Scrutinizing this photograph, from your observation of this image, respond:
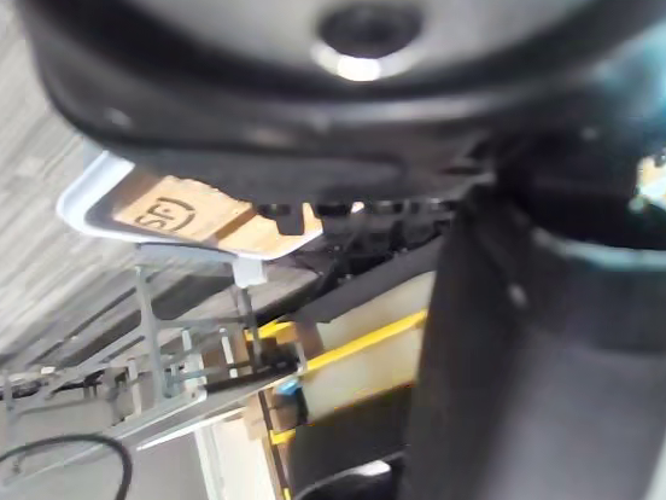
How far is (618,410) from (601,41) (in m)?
0.04

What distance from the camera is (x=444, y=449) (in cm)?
5.9

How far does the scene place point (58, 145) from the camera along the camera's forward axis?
1136 millimetres

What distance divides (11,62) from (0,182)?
0.50m

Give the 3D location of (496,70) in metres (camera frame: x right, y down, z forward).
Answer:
(0.018, -0.020, 0.041)

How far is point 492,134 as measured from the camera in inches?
1.82

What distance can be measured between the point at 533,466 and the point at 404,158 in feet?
0.15

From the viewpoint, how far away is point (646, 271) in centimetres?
3.8

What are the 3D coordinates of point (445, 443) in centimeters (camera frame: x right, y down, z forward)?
(1.9, 3.3, 5.9)

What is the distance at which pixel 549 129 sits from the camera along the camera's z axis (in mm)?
45

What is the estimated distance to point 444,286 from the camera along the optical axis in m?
0.06

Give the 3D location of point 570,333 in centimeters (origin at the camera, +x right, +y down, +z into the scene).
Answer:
(2.8, 1.0, 4.1)

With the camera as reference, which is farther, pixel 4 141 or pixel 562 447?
pixel 4 141

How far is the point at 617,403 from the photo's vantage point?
40mm

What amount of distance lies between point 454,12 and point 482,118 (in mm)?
12

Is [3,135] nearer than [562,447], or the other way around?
[562,447]

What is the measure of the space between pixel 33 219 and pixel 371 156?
70.07 inches

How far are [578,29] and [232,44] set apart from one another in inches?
1.49

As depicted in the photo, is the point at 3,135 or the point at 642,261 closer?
the point at 642,261

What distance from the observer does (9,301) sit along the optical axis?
1941mm

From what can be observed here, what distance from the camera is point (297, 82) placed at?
0.148ft
